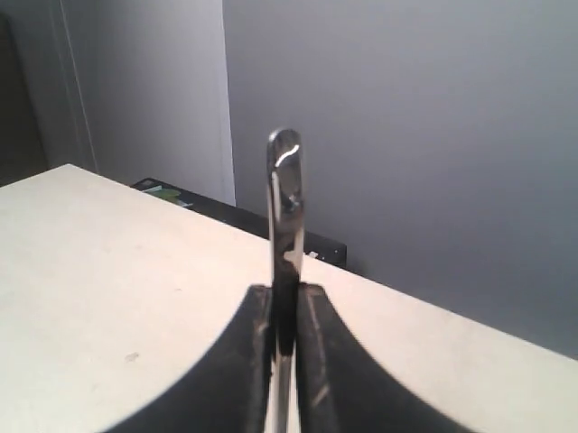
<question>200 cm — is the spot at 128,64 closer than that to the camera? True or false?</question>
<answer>true</answer>
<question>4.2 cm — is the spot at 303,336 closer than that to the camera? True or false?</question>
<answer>false</answer>
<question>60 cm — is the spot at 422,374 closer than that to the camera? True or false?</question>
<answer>true</answer>
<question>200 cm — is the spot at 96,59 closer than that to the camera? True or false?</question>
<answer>true</answer>
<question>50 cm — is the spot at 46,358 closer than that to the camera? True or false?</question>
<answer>true</answer>
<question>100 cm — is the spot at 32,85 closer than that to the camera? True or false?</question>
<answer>false</answer>
